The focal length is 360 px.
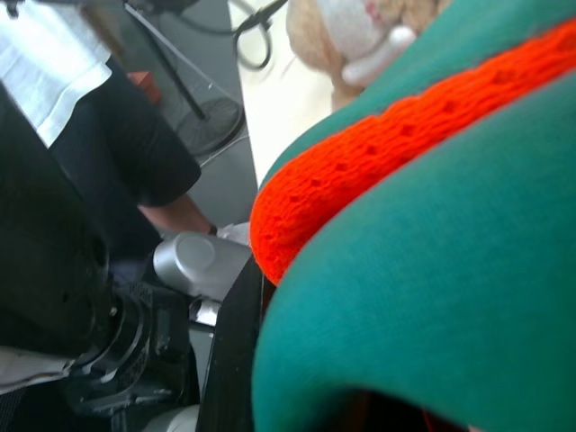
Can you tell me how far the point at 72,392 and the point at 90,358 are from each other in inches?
2.42

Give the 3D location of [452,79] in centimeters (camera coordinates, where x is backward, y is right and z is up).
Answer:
(-5.1, 2.5, 2.0)

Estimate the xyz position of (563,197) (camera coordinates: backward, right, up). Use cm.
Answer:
(-4.4, 3.5, 0.2)

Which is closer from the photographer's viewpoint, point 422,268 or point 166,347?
point 422,268

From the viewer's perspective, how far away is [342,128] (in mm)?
57

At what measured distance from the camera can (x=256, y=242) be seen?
6.6 centimetres

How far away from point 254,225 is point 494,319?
3.9 centimetres

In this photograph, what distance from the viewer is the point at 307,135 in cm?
6.1

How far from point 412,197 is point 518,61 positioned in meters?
0.023

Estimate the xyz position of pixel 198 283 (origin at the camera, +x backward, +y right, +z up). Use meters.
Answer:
(-0.428, -0.102, -0.083)

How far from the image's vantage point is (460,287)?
47 mm

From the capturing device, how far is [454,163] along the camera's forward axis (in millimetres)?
49

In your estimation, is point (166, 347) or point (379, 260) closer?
point (379, 260)

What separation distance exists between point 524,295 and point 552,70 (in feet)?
0.098

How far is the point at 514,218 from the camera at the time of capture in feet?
0.148

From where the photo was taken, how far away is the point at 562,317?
0.045 meters

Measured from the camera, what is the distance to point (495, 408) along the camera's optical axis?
1.88 inches

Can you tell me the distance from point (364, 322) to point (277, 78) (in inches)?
15.05

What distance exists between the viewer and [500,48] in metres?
0.049
